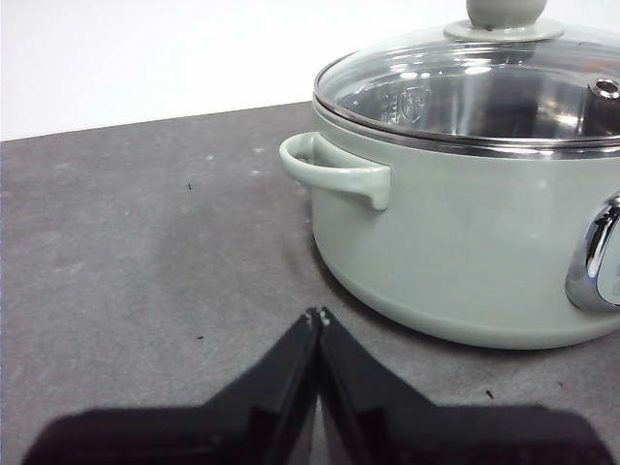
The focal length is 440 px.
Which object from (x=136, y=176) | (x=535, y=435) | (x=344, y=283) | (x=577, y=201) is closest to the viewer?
(x=535, y=435)

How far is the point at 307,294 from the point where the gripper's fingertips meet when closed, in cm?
19.8

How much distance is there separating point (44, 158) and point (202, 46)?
0.294 metres

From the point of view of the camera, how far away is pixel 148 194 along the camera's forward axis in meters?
0.497

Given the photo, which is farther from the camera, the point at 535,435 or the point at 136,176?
the point at 136,176

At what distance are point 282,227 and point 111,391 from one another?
203 millimetres

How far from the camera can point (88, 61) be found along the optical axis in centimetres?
67.9

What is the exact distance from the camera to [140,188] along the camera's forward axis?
0.511 metres

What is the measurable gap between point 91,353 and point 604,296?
303 millimetres

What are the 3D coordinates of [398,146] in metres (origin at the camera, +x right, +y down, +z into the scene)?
(0.040, -0.043, 0.217)

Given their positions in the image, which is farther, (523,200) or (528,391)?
(528,391)

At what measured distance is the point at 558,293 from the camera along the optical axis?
223 mm

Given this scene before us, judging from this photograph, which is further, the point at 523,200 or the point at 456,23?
the point at 456,23

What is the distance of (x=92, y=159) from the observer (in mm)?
604

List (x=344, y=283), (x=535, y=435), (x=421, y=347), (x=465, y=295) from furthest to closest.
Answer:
(x=344, y=283), (x=421, y=347), (x=465, y=295), (x=535, y=435)

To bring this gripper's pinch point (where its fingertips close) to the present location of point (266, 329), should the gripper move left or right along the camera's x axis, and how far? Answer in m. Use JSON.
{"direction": "left", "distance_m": 0.034}

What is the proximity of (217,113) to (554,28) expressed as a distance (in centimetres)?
59.0

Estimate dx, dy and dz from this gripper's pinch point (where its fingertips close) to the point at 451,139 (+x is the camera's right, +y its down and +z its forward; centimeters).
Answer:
(6.2, -7.0, 7.0)

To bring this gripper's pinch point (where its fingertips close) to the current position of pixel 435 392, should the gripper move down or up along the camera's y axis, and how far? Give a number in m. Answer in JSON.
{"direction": "down", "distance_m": 0.064}

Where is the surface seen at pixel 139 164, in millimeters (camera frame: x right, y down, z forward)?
(-232, -90, 575)

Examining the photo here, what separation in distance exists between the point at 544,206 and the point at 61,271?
1.201 feet

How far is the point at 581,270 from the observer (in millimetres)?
212

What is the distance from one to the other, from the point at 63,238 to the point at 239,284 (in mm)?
198

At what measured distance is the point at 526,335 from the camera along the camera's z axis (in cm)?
24.1

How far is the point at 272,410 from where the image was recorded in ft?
0.240

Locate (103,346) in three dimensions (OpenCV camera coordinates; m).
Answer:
(-0.144, 0.076, 0.297)

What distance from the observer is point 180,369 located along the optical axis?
10.90 inches
